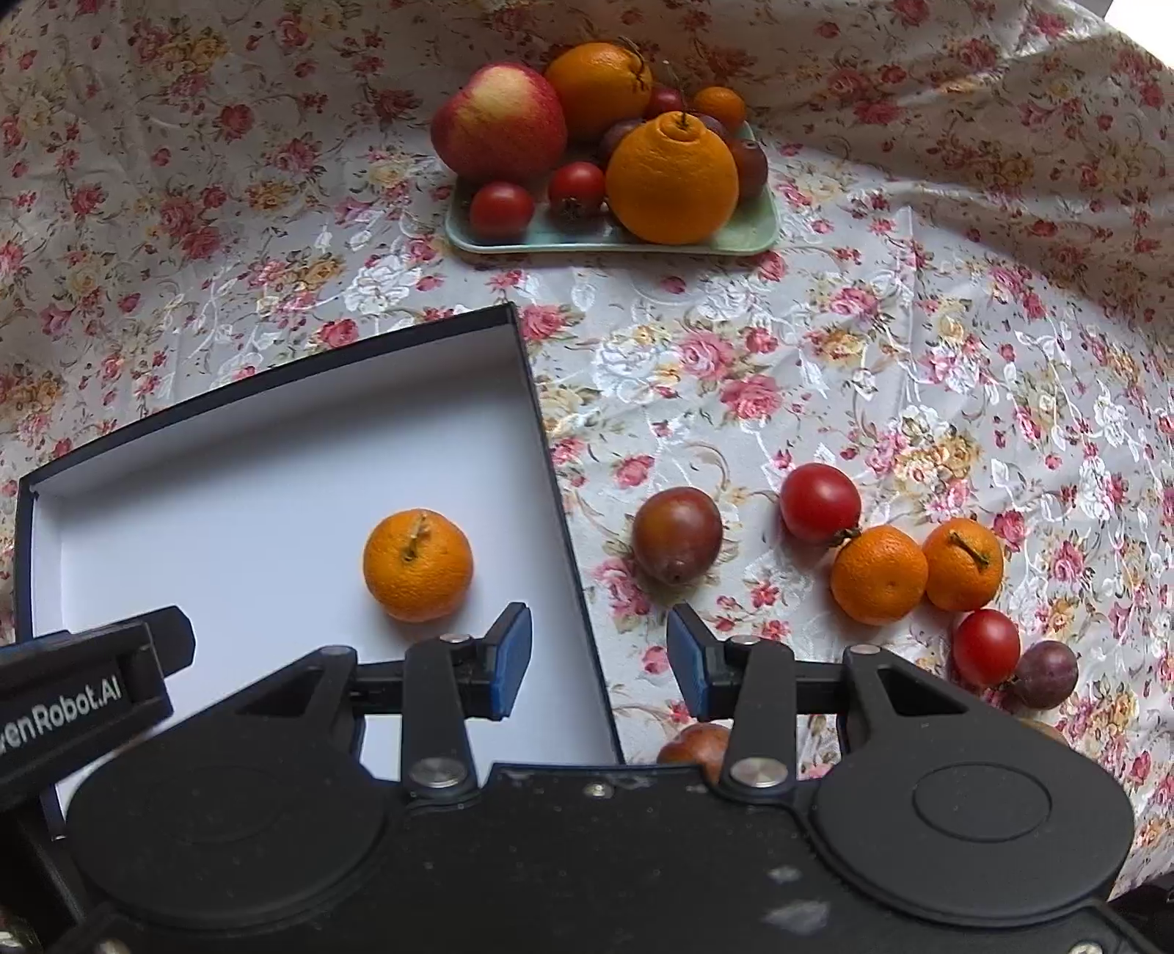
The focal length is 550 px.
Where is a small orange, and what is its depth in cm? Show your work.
Location: (417, 558)
Opposite edges: (406, 511), (430, 619)
Size in pixels = √((430 − 406)² + (619 − 511)²) = 111 px
Physical size ≈ 4.0 cm
Distance = focal length × physical size ÷ size in pixels = 550 × 4.0 ÷ 111 = 19.8 cm
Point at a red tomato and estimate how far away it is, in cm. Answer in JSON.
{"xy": [817, 498], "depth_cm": 20.2}
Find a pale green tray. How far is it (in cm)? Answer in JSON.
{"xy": [752, 230], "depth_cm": 27.8}
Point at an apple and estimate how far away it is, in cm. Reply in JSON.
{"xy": [503, 127], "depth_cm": 23.0}
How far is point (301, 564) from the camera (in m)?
0.210
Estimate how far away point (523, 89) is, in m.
0.225
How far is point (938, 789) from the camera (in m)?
0.047
